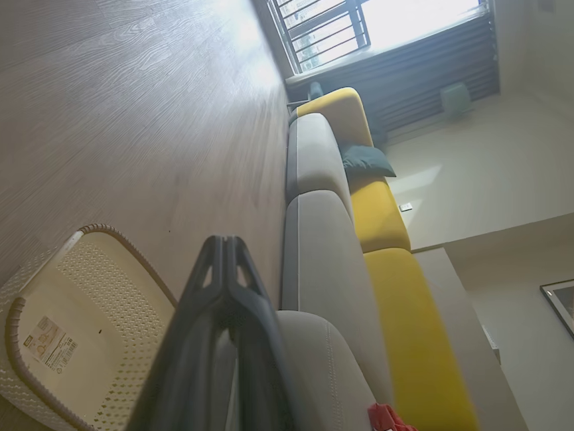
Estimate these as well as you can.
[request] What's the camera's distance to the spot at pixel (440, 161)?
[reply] It's about 320 cm away.
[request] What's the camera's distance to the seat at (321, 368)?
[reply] It's about 71 cm away.
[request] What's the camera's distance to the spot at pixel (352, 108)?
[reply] It's about 290 cm away.
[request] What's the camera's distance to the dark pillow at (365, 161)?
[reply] It's about 280 cm away.
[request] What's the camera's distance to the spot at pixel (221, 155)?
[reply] It's about 132 cm away.
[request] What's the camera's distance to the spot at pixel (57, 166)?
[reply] It's about 55 cm away.
